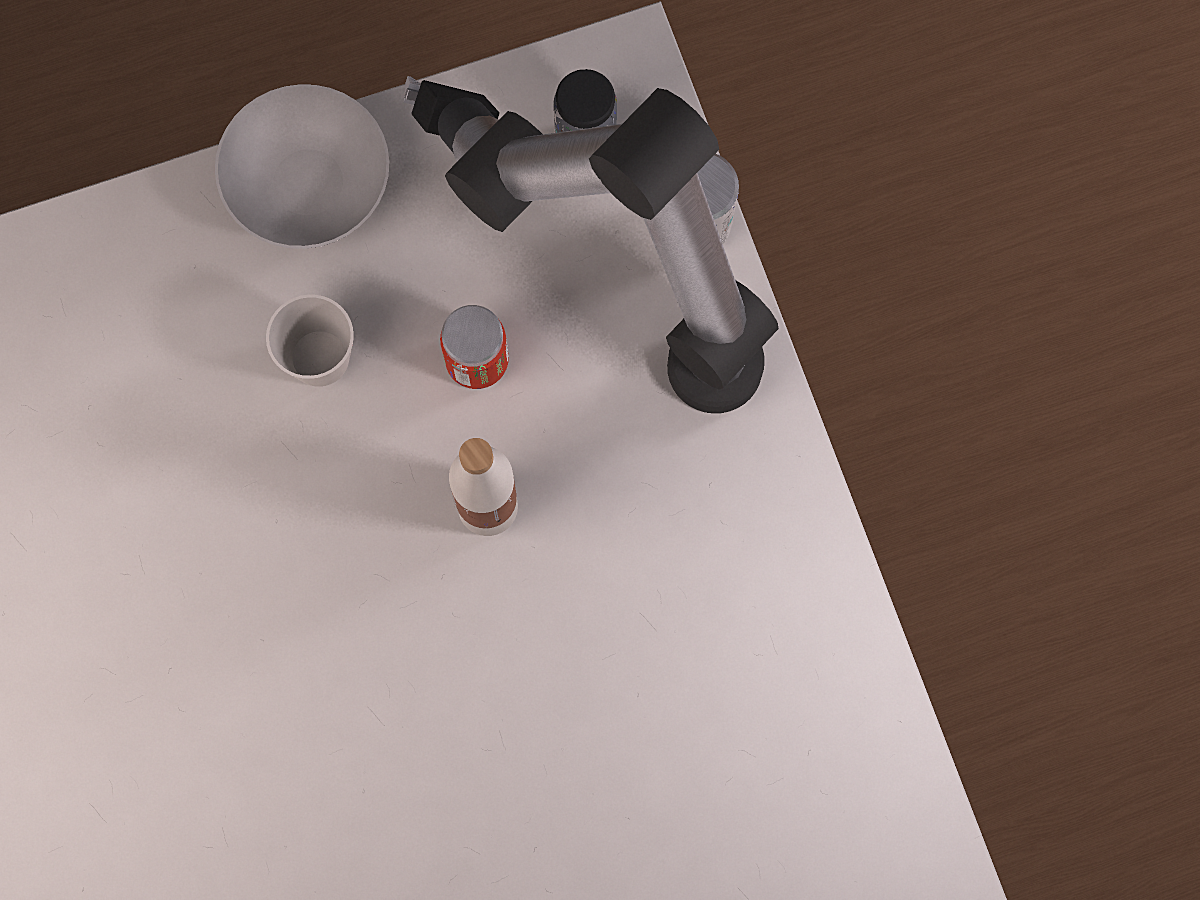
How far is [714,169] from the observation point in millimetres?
2077

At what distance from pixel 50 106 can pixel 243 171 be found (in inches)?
39.48

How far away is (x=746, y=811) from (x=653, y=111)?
0.71 metres

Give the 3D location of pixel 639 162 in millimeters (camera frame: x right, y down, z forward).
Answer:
(32, -232, 1710)

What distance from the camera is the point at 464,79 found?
7.269 ft

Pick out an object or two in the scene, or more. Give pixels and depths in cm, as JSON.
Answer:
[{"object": "cup", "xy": [311, 339], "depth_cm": 214.6}, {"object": "jar", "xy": [474, 347], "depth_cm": 205.1}]

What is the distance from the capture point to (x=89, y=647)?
2077 mm

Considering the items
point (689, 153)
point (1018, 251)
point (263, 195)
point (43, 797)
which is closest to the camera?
point (689, 153)

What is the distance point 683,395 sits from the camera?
2112 mm

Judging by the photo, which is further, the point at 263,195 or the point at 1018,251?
the point at 1018,251

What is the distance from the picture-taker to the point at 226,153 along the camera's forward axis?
215.3cm

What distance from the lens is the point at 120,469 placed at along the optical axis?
2118 mm

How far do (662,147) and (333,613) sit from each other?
2.080 feet

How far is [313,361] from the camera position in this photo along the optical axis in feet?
7.02

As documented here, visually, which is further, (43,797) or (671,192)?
(43,797)

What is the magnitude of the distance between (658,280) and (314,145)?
0.38m

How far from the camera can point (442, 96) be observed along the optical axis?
2.00m

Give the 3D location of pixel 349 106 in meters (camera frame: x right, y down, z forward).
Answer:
(-0.256, -0.351, 2.164)
